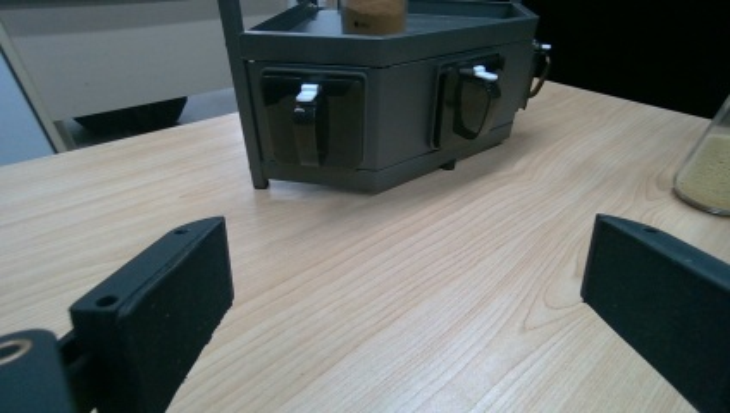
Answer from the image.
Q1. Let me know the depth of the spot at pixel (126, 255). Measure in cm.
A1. About 32.2 centimeters.

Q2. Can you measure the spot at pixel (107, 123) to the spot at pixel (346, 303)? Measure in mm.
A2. About 2057 millimeters.

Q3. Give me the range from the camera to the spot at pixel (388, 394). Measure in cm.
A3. About 21.6 centimeters.

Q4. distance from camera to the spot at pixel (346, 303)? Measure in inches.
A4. About 10.9 inches.

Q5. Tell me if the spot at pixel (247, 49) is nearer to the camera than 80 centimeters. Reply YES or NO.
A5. YES.

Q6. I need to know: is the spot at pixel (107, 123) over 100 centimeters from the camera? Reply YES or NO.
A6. YES.

